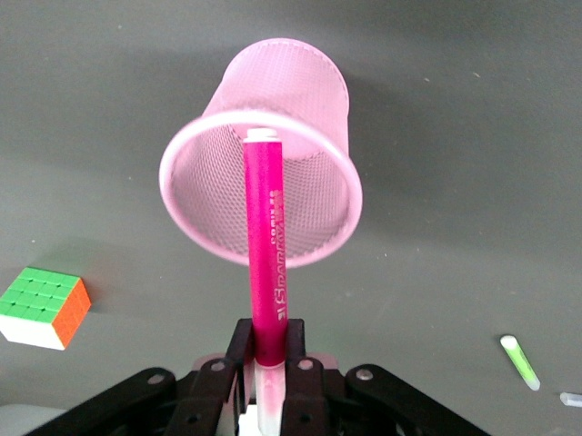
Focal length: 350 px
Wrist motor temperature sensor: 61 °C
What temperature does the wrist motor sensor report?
The wrist motor sensor reports 61 °C.
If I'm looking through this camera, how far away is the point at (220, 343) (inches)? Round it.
19 inches
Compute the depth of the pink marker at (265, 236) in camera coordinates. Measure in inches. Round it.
5 inches
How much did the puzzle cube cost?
The photo can't tell
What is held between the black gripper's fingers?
A pink marker
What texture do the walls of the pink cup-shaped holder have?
The walls are a fine mesh full of tiny holes.
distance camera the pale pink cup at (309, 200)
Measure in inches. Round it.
8 inches
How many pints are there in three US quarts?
Six pints
